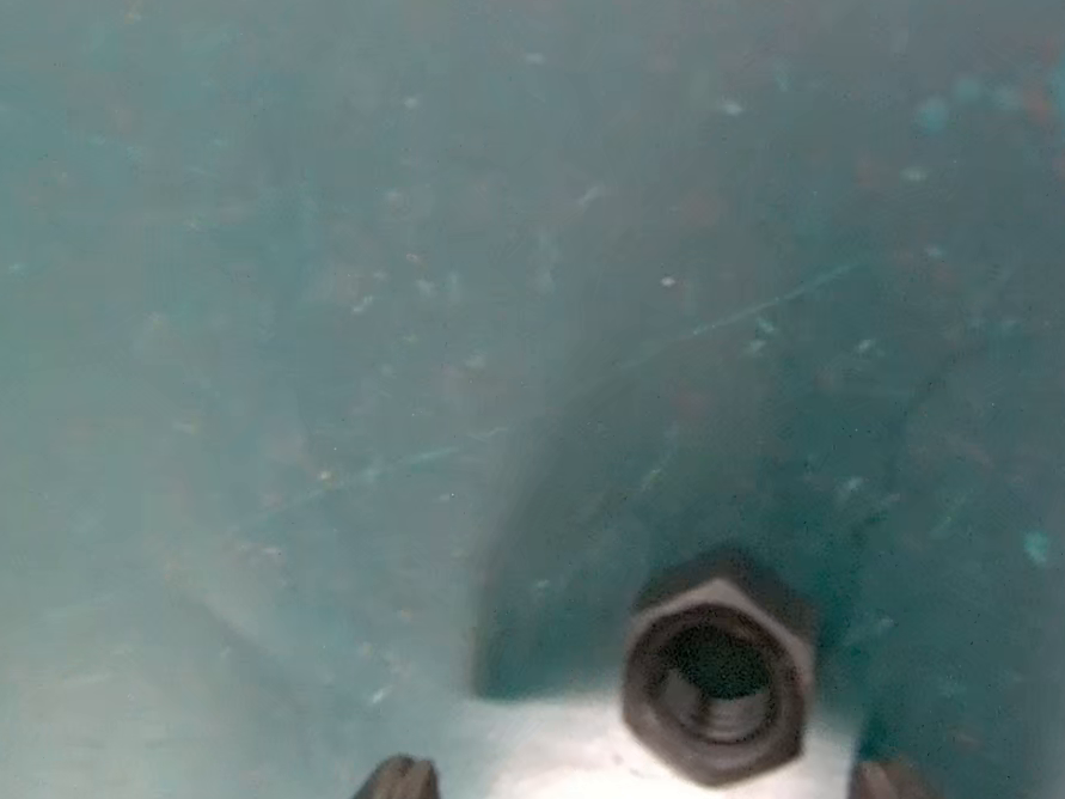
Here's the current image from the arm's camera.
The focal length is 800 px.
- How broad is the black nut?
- approx. 2.2 centimetres
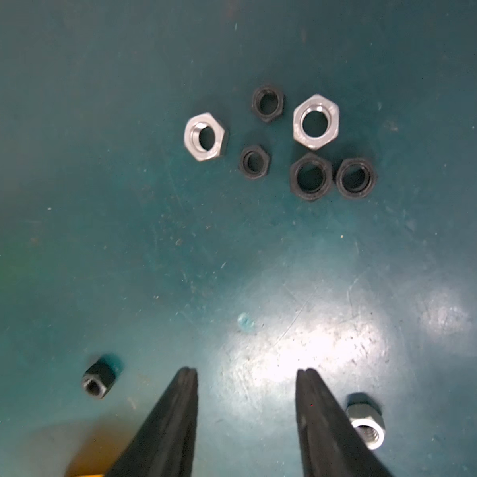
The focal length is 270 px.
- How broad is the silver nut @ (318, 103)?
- approx. 2.4 centimetres
